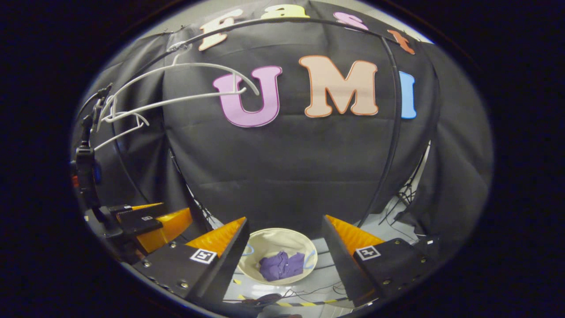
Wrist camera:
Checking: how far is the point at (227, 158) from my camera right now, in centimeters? 63.5 centimeters
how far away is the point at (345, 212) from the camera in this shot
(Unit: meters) 0.801 meters
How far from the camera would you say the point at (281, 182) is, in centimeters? 68.4 centimeters
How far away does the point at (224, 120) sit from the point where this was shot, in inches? 21.9 inches
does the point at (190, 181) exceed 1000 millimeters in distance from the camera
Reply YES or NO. NO
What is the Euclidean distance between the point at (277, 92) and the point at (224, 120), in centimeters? 26.5 centimeters
